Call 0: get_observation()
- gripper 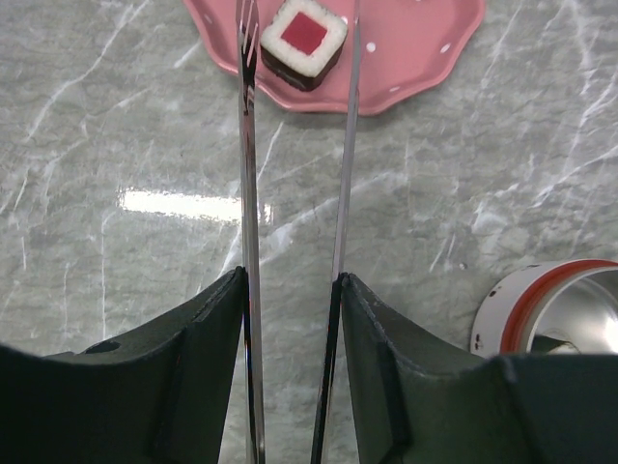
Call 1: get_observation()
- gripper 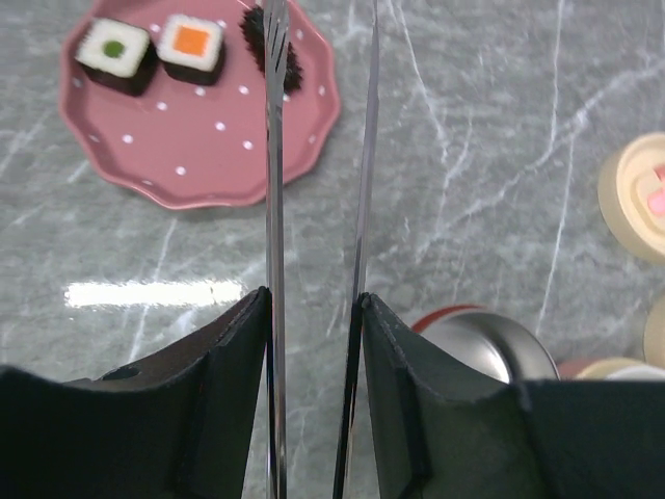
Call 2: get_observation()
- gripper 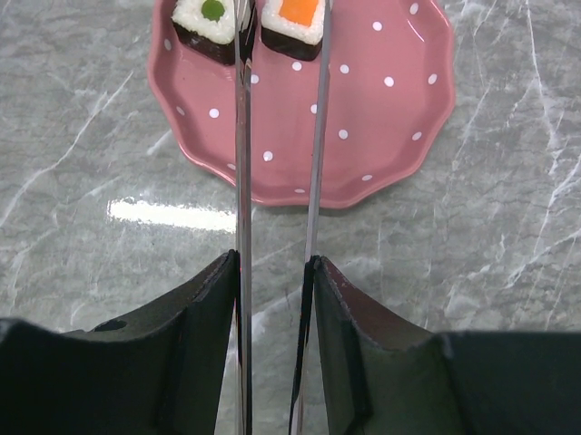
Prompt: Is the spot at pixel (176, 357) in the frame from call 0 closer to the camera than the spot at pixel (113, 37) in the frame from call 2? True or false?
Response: true

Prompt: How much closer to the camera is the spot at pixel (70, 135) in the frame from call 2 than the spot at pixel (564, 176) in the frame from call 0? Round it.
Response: 3 cm

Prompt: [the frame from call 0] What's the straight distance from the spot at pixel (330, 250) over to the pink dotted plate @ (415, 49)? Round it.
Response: ~14 cm

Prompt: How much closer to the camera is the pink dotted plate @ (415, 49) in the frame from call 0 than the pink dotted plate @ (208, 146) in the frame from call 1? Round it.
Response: 5 cm

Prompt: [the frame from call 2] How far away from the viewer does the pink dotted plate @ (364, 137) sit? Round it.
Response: ~23 cm

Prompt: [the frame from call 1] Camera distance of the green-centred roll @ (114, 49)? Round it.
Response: ~28 cm

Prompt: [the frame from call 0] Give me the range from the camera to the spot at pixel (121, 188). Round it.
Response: ~24 cm

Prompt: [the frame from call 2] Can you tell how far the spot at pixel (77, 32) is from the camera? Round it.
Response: ~23 cm

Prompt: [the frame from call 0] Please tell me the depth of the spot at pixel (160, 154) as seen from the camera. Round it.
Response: ~24 cm

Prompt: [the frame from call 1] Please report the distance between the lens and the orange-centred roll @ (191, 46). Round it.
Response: ~29 cm

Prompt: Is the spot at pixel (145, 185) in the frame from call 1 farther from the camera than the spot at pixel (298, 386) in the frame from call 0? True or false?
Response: true

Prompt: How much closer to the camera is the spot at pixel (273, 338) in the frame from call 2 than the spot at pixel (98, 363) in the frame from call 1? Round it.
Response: 4 cm

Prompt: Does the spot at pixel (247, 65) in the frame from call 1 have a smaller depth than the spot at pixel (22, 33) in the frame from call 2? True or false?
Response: false

